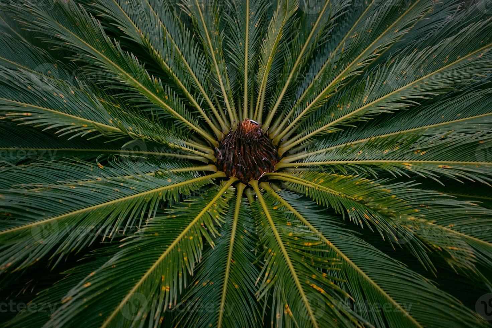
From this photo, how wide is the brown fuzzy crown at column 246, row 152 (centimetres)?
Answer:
21.0 cm
